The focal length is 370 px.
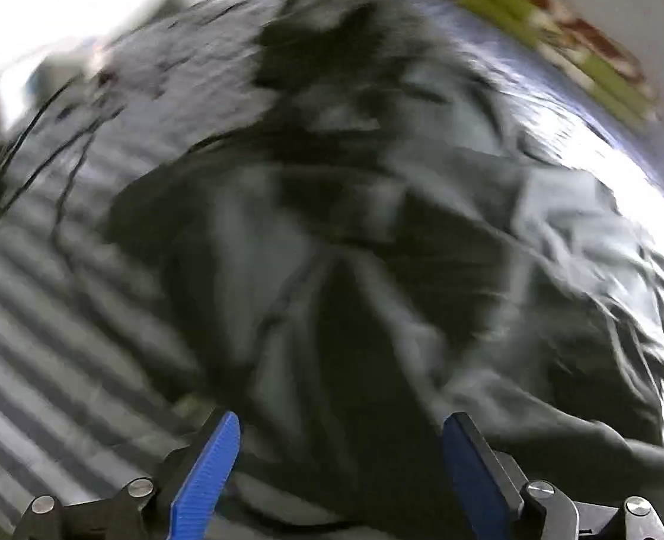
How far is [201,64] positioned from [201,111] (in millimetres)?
93

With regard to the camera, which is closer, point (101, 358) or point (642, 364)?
point (101, 358)

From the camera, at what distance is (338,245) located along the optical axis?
0.189m

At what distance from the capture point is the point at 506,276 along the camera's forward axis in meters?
0.194

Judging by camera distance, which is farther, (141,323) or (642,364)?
(642,364)

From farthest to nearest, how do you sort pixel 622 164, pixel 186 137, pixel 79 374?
pixel 622 164
pixel 186 137
pixel 79 374

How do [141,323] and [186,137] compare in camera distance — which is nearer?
[141,323]

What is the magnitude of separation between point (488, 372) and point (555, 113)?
63.5 centimetres

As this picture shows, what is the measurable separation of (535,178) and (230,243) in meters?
0.276

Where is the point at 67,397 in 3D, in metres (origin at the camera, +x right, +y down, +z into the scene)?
(-0.127, 0.056, 0.133)

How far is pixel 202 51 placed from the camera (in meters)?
0.327

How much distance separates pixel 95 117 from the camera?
0.780 ft

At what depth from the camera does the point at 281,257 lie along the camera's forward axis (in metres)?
0.181

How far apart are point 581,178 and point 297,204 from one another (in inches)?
14.27

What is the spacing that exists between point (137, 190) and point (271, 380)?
15.0 cm

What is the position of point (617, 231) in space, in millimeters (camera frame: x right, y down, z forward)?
(361, -61, 360)

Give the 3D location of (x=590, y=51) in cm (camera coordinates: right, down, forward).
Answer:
(95.2, -87.0, 93.7)

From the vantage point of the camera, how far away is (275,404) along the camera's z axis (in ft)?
0.502

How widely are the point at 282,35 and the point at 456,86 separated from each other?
0.532 feet

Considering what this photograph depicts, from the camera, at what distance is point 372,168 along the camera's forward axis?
225 mm

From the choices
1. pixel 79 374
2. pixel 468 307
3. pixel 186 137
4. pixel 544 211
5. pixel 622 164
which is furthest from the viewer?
pixel 622 164

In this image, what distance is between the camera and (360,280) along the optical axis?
0.175m

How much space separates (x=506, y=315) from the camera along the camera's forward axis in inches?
7.33
